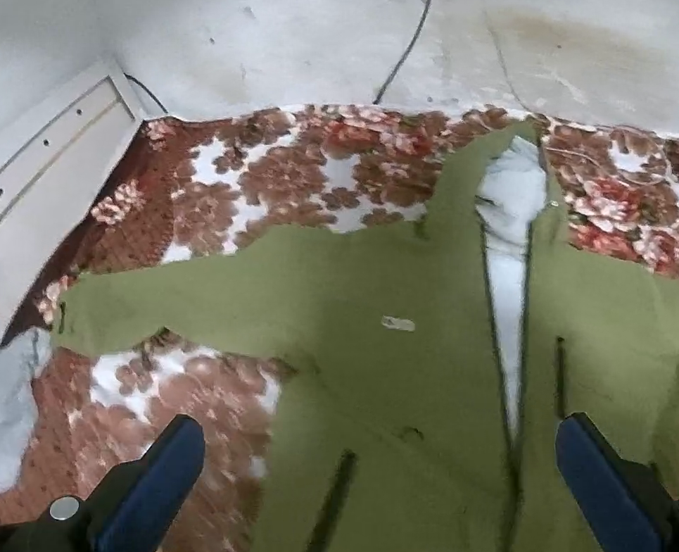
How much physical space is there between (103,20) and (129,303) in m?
0.888

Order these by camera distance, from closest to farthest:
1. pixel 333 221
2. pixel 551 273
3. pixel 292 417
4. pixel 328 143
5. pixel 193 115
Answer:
1. pixel 292 417
2. pixel 551 273
3. pixel 333 221
4. pixel 328 143
5. pixel 193 115

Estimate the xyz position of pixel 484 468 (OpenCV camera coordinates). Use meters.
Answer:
(0.190, 0.257, 0.517)

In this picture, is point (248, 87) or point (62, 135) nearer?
point (62, 135)

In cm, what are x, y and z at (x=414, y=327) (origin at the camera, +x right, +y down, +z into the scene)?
(12.0, 8.2, 69.2)

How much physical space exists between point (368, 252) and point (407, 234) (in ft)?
0.274

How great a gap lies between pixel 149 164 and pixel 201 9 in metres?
0.432

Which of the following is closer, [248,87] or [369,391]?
[369,391]

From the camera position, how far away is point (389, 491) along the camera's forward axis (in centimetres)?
51.0

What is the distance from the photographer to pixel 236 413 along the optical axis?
2.021 ft

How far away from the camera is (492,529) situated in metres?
0.456

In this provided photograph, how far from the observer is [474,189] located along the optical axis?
33.11 inches

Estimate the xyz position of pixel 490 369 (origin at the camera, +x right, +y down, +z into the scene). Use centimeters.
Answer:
(22.9, 14.2, 62.6)

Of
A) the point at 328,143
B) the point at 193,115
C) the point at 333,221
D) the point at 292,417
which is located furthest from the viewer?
the point at 193,115

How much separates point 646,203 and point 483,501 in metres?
0.799

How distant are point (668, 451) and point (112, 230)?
1.154m

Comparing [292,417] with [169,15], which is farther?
[169,15]

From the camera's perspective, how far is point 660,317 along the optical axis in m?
0.640

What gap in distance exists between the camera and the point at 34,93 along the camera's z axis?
0.829 meters

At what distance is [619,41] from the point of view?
78.2 cm

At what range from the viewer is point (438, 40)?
3.011ft

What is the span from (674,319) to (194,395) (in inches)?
34.18

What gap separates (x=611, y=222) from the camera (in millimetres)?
828
